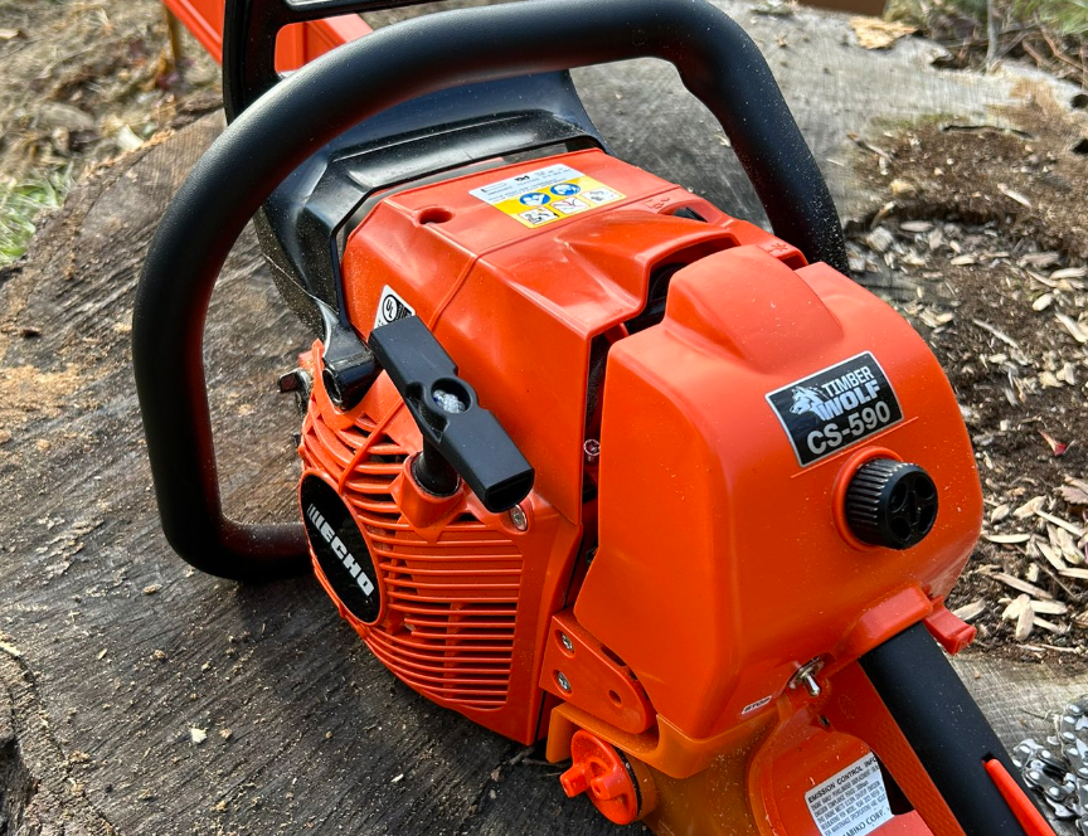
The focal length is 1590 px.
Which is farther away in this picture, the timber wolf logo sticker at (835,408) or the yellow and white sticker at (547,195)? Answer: The yellow and white sticker.
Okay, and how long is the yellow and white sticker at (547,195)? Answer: 6.8cm.
